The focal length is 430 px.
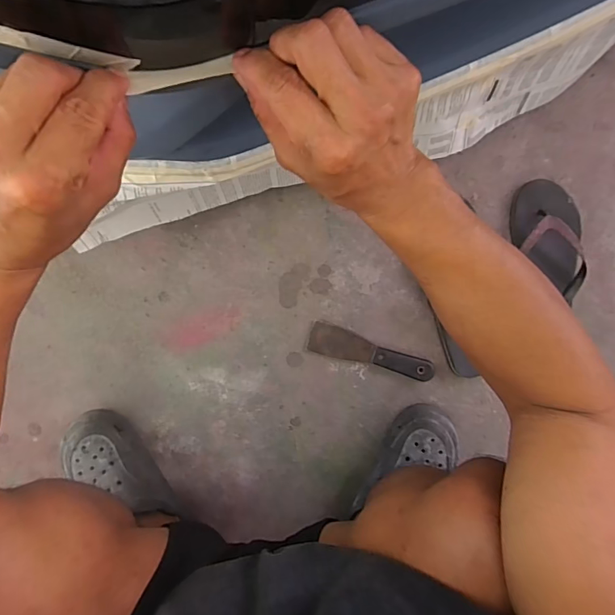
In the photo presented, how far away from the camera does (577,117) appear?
2.193 ft

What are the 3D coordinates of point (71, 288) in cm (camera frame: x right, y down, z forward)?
(-35.7, -2.9, 65.4)

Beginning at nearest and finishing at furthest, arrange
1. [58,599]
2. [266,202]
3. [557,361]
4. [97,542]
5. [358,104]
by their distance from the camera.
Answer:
[358,104], [557,361], [58,599], [97,542], [266,202]

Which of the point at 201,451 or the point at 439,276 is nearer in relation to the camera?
the point at 439,276

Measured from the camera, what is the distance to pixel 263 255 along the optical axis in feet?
2.179

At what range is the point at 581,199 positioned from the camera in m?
0.685

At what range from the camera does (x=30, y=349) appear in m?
0.664

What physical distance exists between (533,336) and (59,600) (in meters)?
0.400

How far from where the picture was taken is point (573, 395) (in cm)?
29.5

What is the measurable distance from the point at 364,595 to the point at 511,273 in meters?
0.235

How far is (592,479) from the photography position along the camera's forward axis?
0.865 feet

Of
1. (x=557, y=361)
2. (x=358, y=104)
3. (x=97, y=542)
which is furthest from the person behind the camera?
(x=97, y=542)

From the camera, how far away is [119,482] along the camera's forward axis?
1.992 ft

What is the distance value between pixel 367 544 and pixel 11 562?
26.5 centimetres

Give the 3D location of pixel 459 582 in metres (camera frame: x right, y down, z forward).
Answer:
(0.099, 0.179, 0.281)

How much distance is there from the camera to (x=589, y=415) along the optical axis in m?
0.292

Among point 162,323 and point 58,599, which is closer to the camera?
point 58,599

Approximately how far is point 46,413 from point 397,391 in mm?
547

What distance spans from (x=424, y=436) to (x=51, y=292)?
0.601m

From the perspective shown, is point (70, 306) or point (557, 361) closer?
point (557, 361)

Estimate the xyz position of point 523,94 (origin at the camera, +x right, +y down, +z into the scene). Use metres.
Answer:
(0.289, -0.286, 0.580)

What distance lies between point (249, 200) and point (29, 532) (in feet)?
1.590

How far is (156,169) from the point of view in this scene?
1.481 ft
